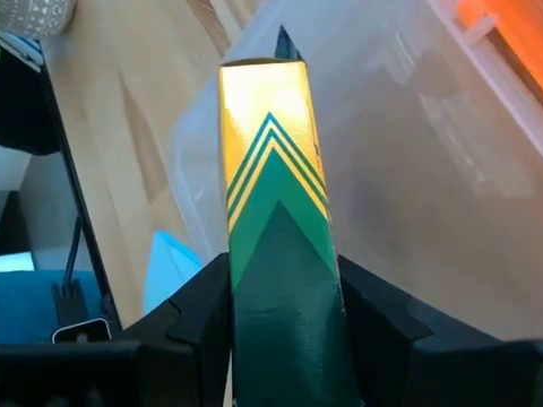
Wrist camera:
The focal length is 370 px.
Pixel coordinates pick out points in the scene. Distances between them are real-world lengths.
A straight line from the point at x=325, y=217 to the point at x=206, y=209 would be 136 millimeters long.
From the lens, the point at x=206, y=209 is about 214 millimeters away.
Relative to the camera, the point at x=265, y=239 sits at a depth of 85 millimeters.
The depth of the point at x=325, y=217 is 87 millimeters.
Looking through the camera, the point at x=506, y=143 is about 115 millimeters away.
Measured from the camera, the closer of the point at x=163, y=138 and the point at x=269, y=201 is the point at x=269, y=201.
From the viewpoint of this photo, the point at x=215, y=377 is 71 millimeters away.
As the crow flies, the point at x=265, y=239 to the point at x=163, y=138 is 184 millimeters.
